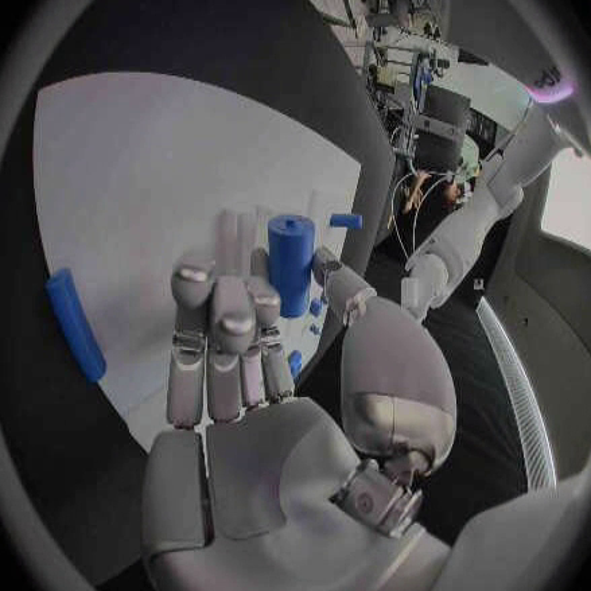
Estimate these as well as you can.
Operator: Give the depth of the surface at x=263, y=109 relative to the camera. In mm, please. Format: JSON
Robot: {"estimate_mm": 107}
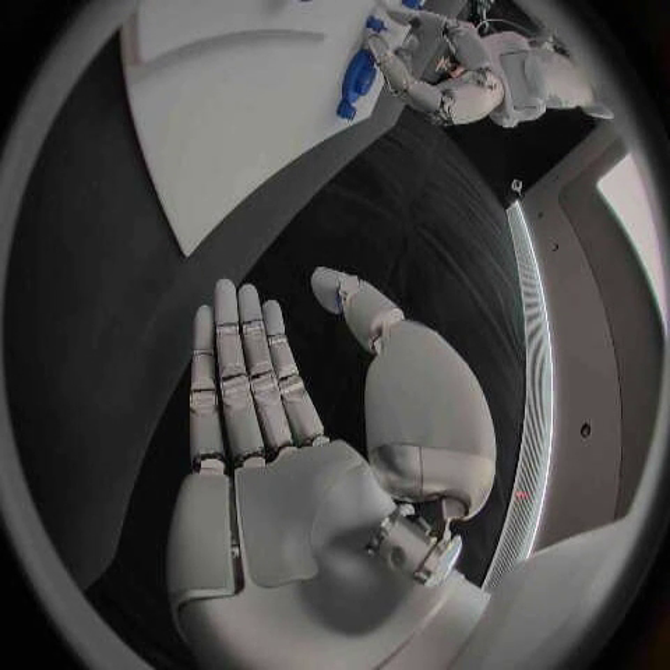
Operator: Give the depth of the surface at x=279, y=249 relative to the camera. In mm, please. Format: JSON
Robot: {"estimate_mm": 623}
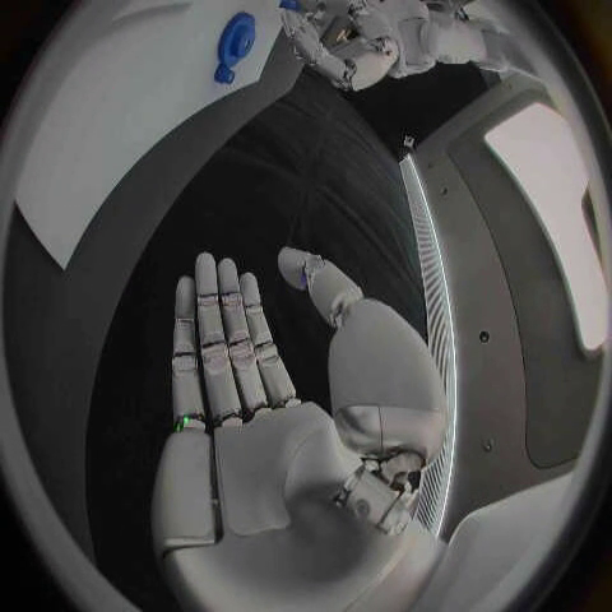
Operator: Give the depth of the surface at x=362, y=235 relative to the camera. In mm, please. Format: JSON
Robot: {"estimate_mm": 1041}
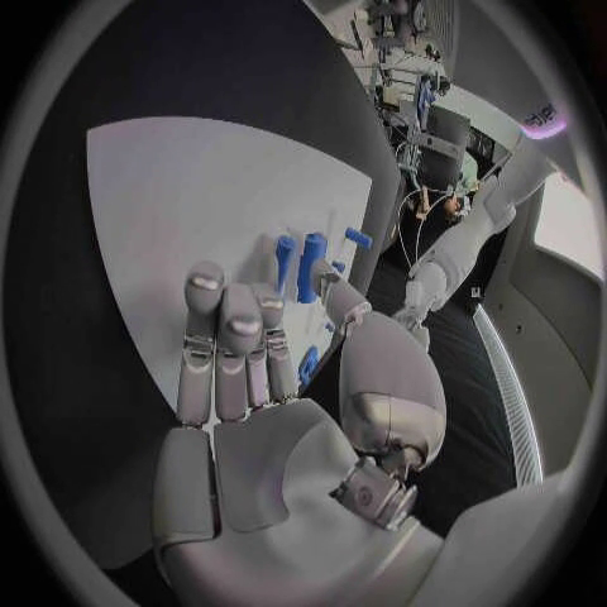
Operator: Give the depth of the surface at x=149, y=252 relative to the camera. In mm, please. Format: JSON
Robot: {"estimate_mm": 73}
